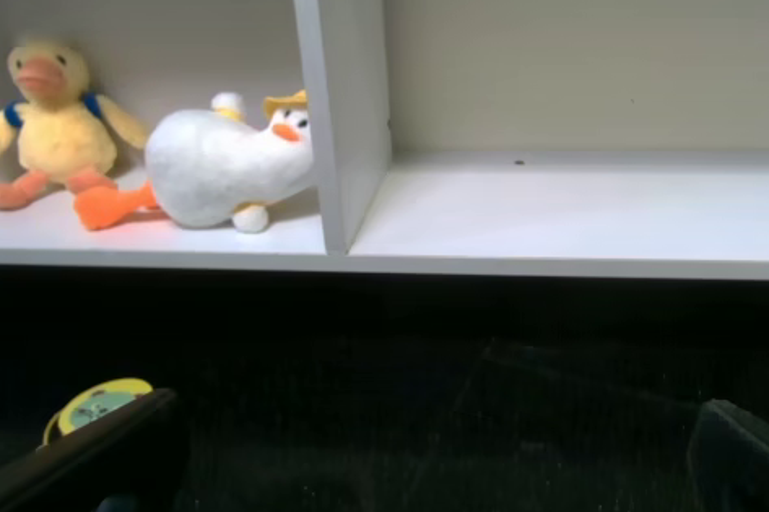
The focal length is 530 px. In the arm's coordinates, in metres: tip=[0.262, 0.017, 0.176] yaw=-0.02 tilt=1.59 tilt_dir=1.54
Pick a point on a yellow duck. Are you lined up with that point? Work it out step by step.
Yellow duck: pixel (60, 121)
Going straight down, the gripper lands: below the picture
Error right in the picture ≈ -0.292 m
Error up in the picture ≈ 0.319 m
Picture right, in the arm's axes = (cos(yaw), sin(yaw)) = (cos(-0.02), sin(-0.02)) = (1.000, -0.020)
Picture up, in the arm's axes = (-sin(yaw), cos(yaw)) = (0.020, 1.000)
Move = error right * picture right + error up * picture up = -0.292 * (1.000, -0.020) + 0.319 * (0.020, 1.000) = (-0.286, 0.325) m
New position = tip + move = (0.262, 0.017) + (-0.286, 0.325) = (-0.024, 0.342) m
Length of the move = sqrt((-0.286)^2 + 0.325^2) = 0.433 m
Lined up (within 0.02 m)? 0.433 >= 0.02, so no
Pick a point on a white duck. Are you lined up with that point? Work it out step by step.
White duck: pixel (226, 169)
Going straight down, the gripper lands: below the picture
Error right in the picture ≈ -0.139 m
Error up in the picture ≈ 0.240 m
Picture right, in the arm's axes = (cos(yaw), sin(yaw)) = (cos(-0.02), sin(-0.02)) = (1.000, -0.020)
Picture up, in the arm's axes = (-sin(yaw), cos(yaw)) = (0.020, 1.000)
Move = error right * picture right + error up * picture up = -0.139 * (1.000, -0.020) + 0.240 * (0.020, 1.000) = (-0.134, 0.243) m
New position = tip + move = (0.262, 0.017) + (-0.134, 0.243) = (0.128, 0.260) m
Length of the move = sqrt((-0.134)^2 + 0.243^2) = 0.277 m
Lined up (within 0.02 m)? 0.277 >= 0.02, so no
